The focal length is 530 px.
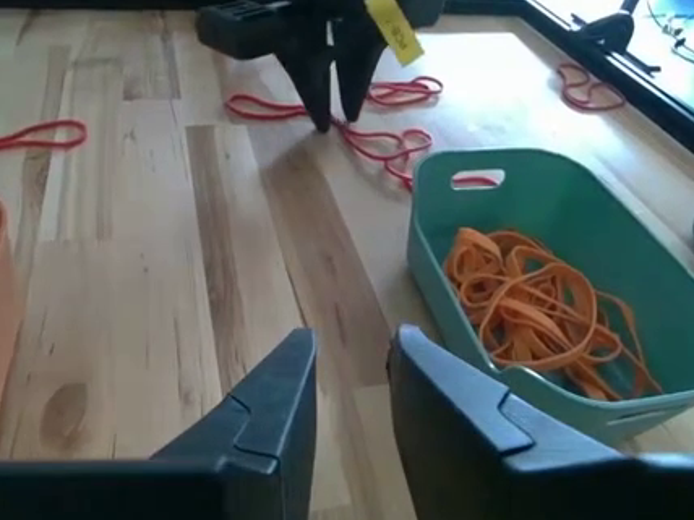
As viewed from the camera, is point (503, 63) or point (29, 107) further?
point (503, 63)

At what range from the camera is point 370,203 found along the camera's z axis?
343 mm

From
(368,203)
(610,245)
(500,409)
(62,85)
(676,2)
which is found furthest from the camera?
(676,2)

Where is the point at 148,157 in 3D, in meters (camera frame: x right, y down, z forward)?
(-0.132, -0.068, 0.341)

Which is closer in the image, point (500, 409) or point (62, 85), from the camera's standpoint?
point (500, 409)

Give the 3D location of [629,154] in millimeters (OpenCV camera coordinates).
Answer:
(226, -85, 439)

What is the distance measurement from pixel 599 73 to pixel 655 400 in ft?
1.467

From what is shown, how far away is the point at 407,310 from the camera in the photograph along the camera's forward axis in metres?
0.282

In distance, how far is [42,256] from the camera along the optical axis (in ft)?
0.876

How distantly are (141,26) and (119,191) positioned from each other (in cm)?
25.3

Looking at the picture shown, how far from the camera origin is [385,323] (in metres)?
0.274

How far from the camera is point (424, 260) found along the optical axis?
26.7 cm

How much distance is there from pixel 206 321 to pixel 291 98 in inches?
9.25

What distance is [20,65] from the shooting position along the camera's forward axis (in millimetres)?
401

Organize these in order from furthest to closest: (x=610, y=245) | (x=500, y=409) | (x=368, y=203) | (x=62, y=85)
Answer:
(x=62, y=85) → (x=368, y=203) → (x=610, y=245) → (x=500, y=409)

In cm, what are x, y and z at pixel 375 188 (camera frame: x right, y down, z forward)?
(1.8, -4.7, 35.4)

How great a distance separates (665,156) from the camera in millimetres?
444

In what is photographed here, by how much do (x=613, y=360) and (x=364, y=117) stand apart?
0.252 m

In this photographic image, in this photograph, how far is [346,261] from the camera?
0.989 feet

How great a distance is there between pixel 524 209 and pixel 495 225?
0.019 metres

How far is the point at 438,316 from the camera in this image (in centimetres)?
26.4

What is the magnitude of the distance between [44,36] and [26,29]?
2.0 centimetres

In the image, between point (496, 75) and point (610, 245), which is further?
point (496, 75)
